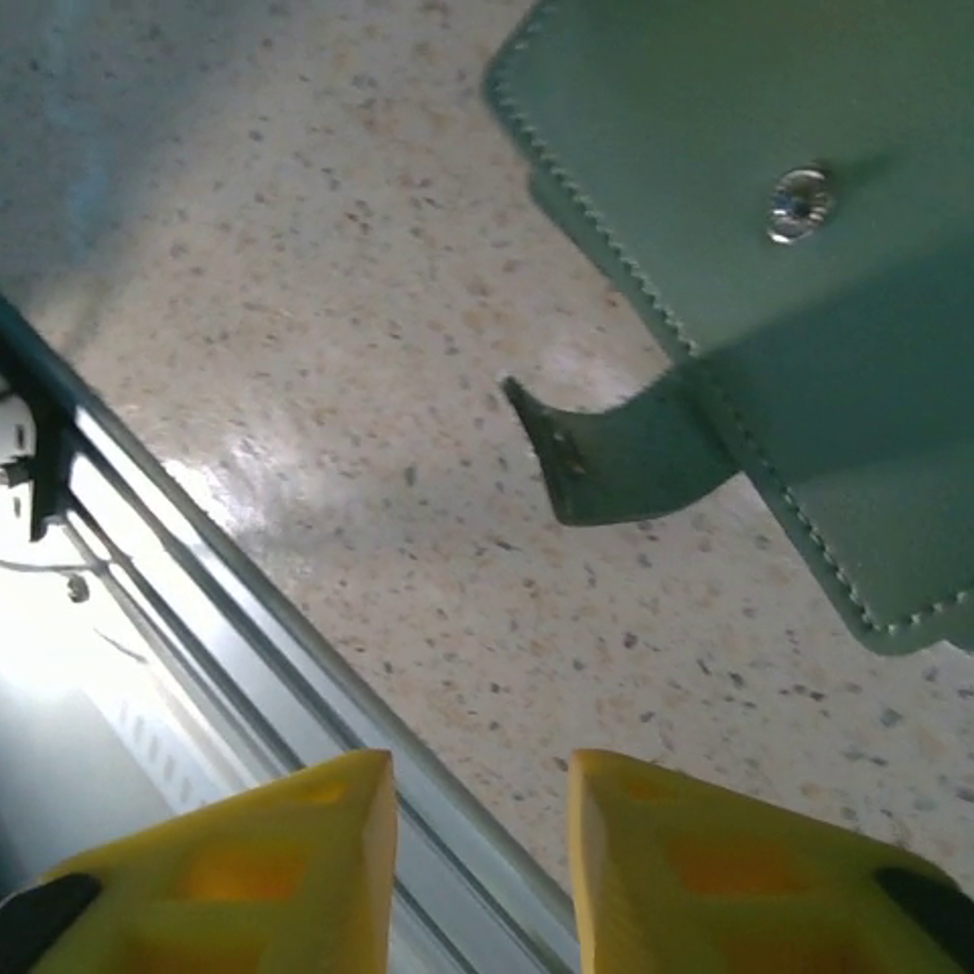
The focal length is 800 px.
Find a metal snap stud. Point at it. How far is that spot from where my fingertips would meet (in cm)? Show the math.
Where the fingertips would meet: at (481, 790), depth: about 9.3 cm
Metal snap stud: at (800, 197), depth: about 11.4 cm
Ahead = object depth - fingertip depth = 11.4 - 9.3 = 2.1 cm
Right of the fingertips: about 4.6 cm
Down from the fingertips: about -7.7 cm
Distance = sqrt(ahead^2 + right^2 + down^2) = sqrt(2.1^2 + 4.6^2 + (-7.7)^2) = 9.2 cm
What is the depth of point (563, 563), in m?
0.16
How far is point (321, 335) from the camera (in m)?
0.19
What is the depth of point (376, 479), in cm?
19.1
